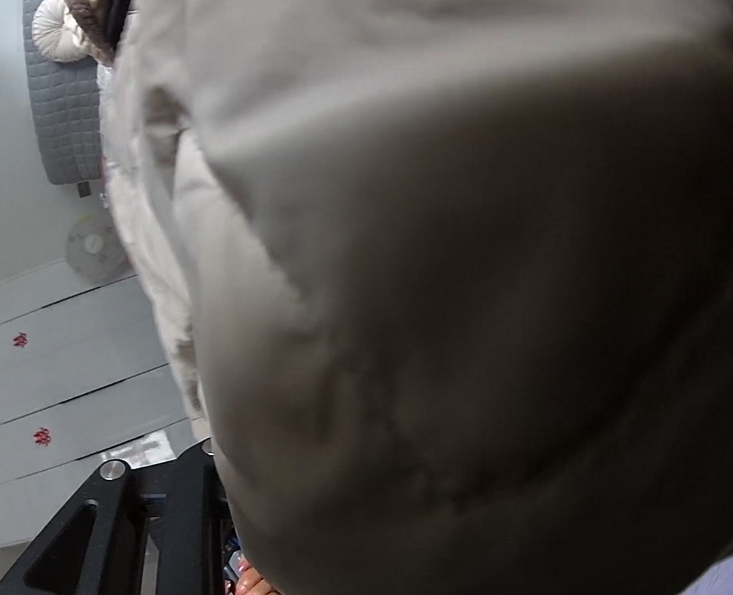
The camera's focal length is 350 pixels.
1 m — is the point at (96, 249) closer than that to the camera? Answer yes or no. no
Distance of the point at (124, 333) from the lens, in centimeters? 178.3 cm
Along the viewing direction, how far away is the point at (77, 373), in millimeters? 1580 mm
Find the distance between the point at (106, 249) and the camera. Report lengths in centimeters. 177.8 cm
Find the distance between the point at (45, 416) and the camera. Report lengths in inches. 56.2 in
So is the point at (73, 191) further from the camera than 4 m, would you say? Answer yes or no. no
